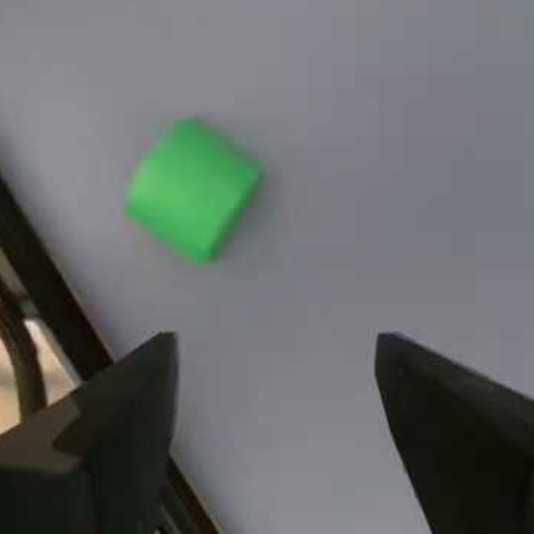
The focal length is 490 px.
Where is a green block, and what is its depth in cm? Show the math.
Position in the image: (190, 187)
Opposite edges: (159, 239), (224, 137)
Size in pixels = sqrt((224 - 159)^2 + (239 - 137)^2) = 121 px
Real size ≈ 3.9 cm
Depth = focal length * real size / size in pixels = 490 * 3.9 / 121 = 15.8 cm
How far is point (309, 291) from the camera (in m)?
0.17
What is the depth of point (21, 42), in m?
0.16
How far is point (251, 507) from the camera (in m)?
0.21
